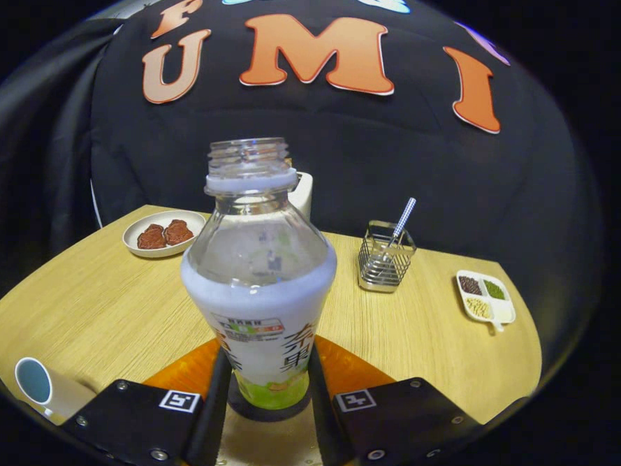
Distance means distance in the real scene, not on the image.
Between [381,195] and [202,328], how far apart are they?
458 millimetres

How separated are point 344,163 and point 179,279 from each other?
42.3cm

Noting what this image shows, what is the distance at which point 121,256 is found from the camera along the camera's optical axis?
14.24 inches

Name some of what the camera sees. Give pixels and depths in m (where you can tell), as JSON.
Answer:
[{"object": "wooden table", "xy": [97, 312], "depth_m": 0.220}, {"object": "clear plastic bottle", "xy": [259, 291]}, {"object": "dark round coaster", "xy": [245, 407]}, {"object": "metal utensil", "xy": [401, 223], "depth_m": 0.381}, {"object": "white cup", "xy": [35, 383]}]

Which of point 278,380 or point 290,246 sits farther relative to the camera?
point 278,380

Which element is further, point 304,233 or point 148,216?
point 148,216

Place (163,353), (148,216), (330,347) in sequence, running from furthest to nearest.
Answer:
(148,216)
(163,353)
(330,347)

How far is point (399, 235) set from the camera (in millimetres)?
390

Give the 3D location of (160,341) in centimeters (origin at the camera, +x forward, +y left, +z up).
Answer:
(21.5, 18.7, -16.1)

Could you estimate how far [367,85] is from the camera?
375 millimetres

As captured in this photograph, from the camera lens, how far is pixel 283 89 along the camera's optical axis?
414mm

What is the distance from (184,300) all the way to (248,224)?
0.980 ft

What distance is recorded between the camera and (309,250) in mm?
79

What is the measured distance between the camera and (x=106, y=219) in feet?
2.372

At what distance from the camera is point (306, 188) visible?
34.1 centimetres

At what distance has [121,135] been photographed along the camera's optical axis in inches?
21.76

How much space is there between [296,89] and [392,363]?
58.7 cm

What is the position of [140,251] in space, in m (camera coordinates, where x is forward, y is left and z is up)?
(0.354, 0.327, -0.039)
